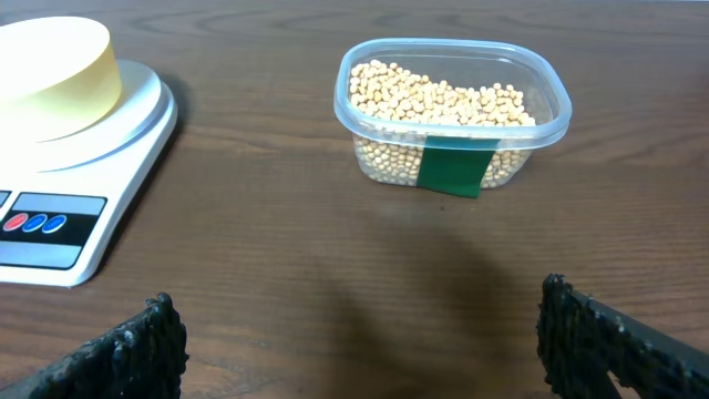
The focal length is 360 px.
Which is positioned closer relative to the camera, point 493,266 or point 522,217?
point 493,266

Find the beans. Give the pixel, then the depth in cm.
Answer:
(437, 104), 27.1 cm

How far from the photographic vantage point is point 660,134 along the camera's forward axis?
12.89 inches

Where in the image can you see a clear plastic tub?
(454, 167)

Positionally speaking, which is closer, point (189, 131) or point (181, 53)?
point (189, 131)

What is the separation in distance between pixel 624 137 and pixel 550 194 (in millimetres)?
114

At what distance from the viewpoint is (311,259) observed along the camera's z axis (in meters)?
0.246

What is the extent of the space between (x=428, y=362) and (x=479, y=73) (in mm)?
229

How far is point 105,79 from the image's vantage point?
0.272 metres

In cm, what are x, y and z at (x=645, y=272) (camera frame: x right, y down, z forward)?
(19.7, 5.0, 23.8)

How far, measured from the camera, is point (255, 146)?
0.319m

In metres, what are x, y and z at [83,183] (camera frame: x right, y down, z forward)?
(-0.197, -0.010, 0.262)

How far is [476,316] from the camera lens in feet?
0.721

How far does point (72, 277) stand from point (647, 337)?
0.279 metres

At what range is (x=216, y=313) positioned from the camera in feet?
0.727

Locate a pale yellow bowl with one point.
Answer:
[54, 64]

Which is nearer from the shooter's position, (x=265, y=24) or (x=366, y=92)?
(x=366, y=92)

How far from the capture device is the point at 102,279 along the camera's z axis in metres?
0.236

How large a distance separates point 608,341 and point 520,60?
26.6 cm

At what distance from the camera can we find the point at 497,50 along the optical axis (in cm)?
28.7

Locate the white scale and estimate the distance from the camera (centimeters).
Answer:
(61, 216), 24.5 centimeters
